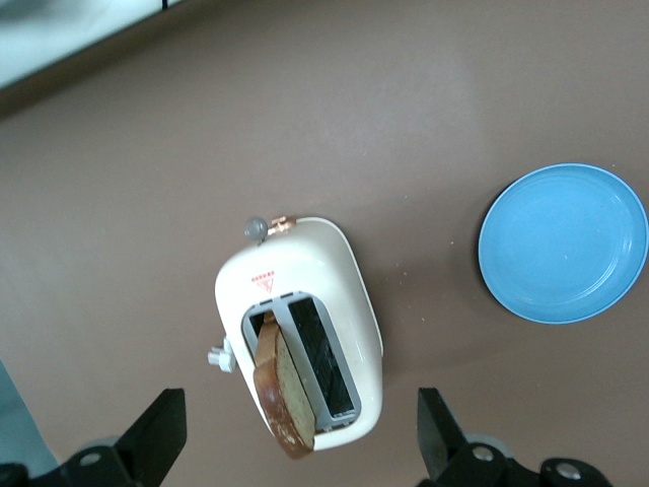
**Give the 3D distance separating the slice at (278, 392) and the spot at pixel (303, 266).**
11.4 centimetres.

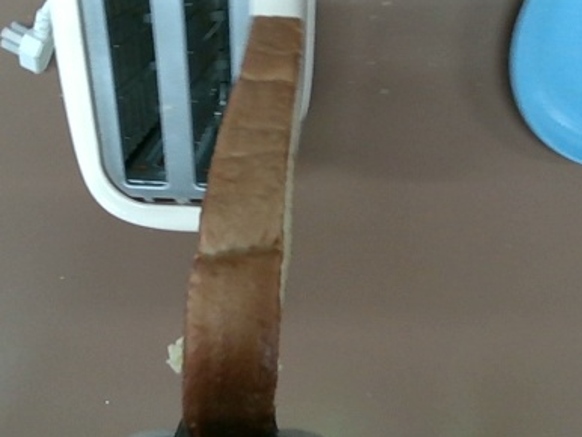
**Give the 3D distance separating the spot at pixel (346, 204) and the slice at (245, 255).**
40.1 centimetres.

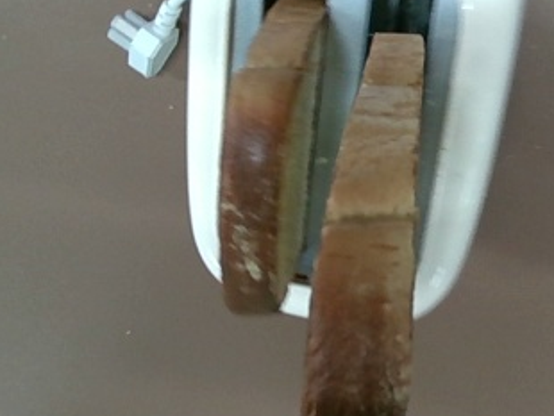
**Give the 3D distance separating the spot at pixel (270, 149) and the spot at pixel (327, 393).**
10.4 centimetres.

